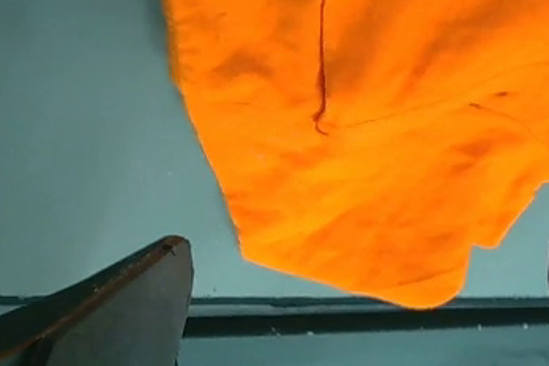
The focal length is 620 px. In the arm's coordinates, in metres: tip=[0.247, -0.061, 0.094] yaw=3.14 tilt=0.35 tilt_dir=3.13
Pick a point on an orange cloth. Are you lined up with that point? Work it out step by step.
Orange cloth: at (447, 0)
Going straight down, the gripper lands at: (292, 72)
Offset right in the image: about 0.053 m
Offset up in the image: about 0.010 m
Image right, in the arm's axes = (cos(yaw), sin(yaw)) = (cos(3.14), sin(3.14)) = (-1.000, 0.002)
Image up, in the arm's axes = (-sin(yaw), cos(yaw)) = (-0.002, -1.000)
Move = offset right * image right + offset up * image up = 0.053 * (-1.000, 0.002) + 0.010 * (-0.002, -1.000) = (-0.053, -0.010) m
Target = tip + move = (0.247, -0.061) + (-0.053, -0.010) = (0.194, -0.071) m
Length of the move = sqrt((-0.053)^2 + (-0.010)^2) = 0.054 m
Lined up (within 0.02 m)? 0.054 >= 0.02, so no
